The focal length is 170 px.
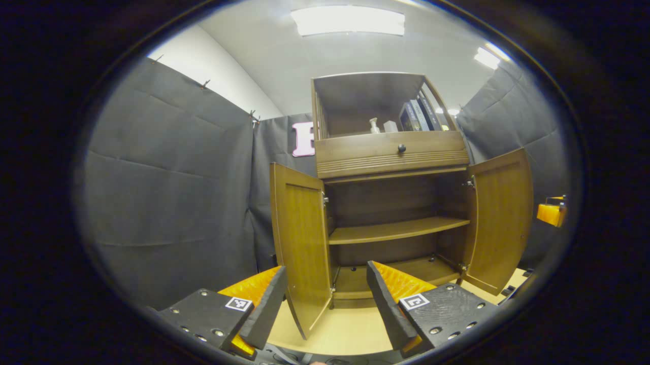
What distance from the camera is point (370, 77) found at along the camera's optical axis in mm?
137

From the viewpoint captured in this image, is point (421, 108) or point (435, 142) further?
point (421, 108)

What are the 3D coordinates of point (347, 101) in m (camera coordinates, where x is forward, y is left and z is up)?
(0.179, -0.029, 0.121)

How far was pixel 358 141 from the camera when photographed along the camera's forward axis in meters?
0.110

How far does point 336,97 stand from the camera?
0.171m

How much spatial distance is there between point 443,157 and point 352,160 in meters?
0.070

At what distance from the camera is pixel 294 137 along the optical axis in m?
0.258

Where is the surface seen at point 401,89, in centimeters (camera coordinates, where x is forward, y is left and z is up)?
(14.9, -9.4, 13.2)

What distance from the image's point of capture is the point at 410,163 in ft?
0.322

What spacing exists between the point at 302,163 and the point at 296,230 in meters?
0.190

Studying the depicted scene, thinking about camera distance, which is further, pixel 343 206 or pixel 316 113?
pixel 343 206

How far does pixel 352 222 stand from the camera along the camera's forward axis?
18.1 cm

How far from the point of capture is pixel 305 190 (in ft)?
0.265

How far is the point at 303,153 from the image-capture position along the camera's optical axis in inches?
9.69

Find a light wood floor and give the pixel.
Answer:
(345, 334)

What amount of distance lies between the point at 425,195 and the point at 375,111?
0.142m

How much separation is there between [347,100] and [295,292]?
0.216 m

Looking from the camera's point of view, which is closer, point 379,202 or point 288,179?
point 288,179
